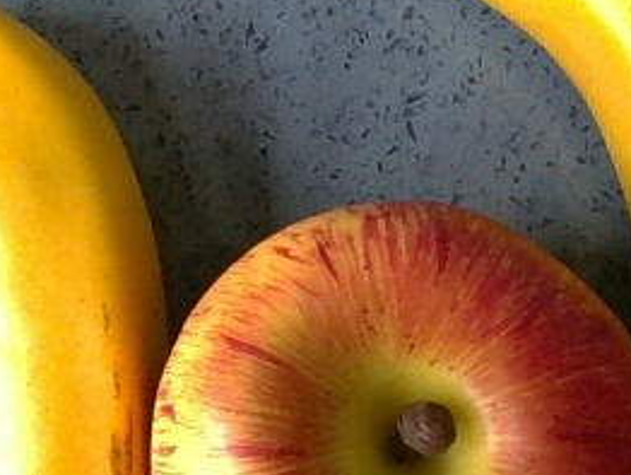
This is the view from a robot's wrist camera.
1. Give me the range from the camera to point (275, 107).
Estimated at 203 mm.
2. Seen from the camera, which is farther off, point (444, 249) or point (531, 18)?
Point (531, 18) is more distant.
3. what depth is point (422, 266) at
Approximately 125 mm.
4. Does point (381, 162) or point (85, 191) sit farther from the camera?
Point (381, 162) sits farther back.
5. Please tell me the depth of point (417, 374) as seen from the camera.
It's roughly 124 mm from the lens.
